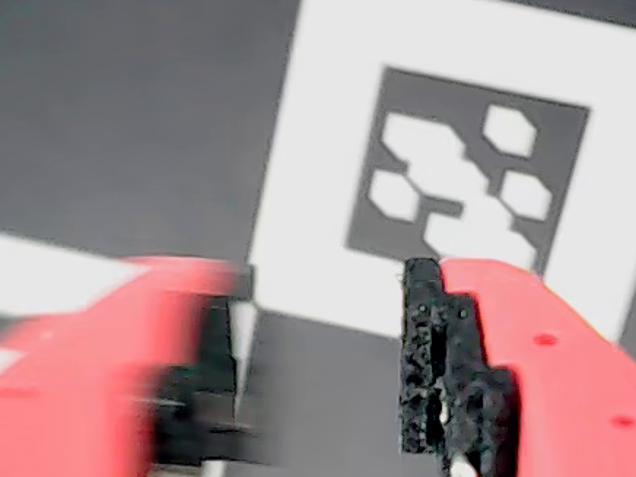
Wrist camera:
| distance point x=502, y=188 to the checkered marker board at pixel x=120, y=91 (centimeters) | 8 |
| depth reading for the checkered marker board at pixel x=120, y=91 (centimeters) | 21 |
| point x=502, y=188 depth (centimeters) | 20 |
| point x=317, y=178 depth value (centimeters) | 21 |
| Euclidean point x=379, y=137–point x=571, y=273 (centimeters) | 5 |
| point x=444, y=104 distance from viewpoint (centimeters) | 20 |
